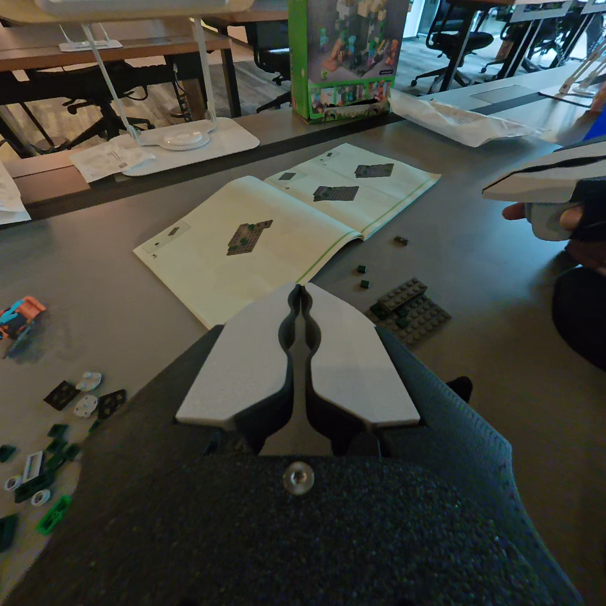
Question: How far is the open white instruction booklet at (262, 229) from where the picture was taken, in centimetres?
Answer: I'd say 27.9 cm.

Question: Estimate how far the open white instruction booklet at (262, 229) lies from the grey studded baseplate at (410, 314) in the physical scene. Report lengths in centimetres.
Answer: Best guess: 17.6 cm.

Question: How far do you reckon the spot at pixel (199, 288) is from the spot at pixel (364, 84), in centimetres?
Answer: Best guess: 52.9 cm.

